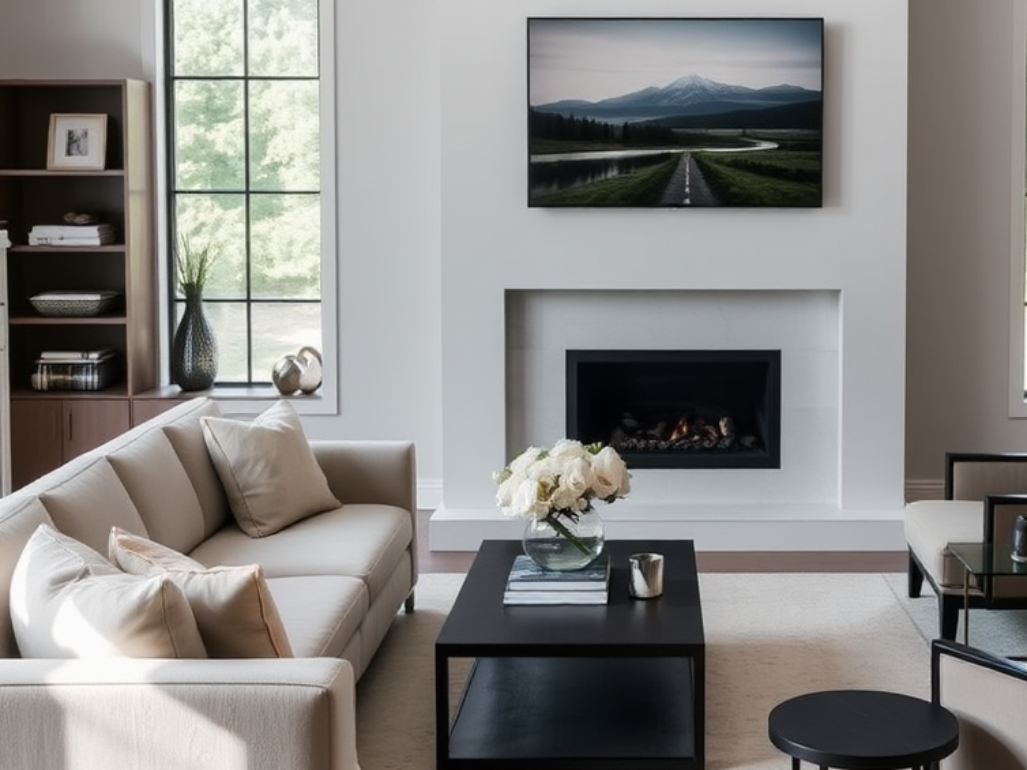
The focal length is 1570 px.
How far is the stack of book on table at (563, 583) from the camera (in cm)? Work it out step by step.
Endpoints: (506, 580), (610, 583)
Physical span ≈ 30.3 cm
Span in the image = √((610 − 506)² + (583 − 580)²) = 104 px
Depth = focal length × physical span / span in the image = 1570 × 30.3 / 104 = 457.4 cm
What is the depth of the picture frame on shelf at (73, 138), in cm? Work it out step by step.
Endpoints: (47, 142), (107, 142)
Physical span ≈ 27.4 cm
Span in the image = 107 − 47 = 60 px
Depth = focal length × physical span / span in the image = 1570 × 27.4 / 60 = 717.0 cm
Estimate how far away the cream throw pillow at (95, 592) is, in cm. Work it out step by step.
Endpoints: (9, 611), (192, 611)
Physical span ≈ 36.7 cm
Span in the image = 192 − 9 = 183 px
Depth = focal length × physical span / span in the image = 1570 × 36.7 / 183 = 314.9 cm
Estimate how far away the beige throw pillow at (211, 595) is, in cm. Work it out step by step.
Endpoints: (112, 528), (291, 655)
Physical span ≈ 45.7 cm
Span in the image = √((291 − 112)² + (655 − 528)²) = 219 px
Depth = focal length × physical span / span in the image = 1570 × 45.7 / 219 = 327.6 cm
